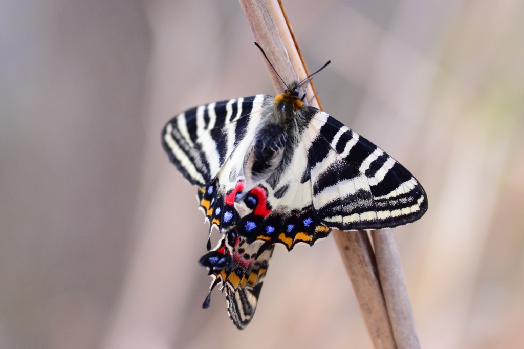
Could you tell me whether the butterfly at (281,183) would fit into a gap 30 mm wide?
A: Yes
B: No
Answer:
B
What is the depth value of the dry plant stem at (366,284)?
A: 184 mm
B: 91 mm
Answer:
B
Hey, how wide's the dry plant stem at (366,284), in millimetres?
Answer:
5 mm.
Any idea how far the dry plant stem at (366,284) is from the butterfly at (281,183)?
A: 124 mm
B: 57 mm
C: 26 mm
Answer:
C
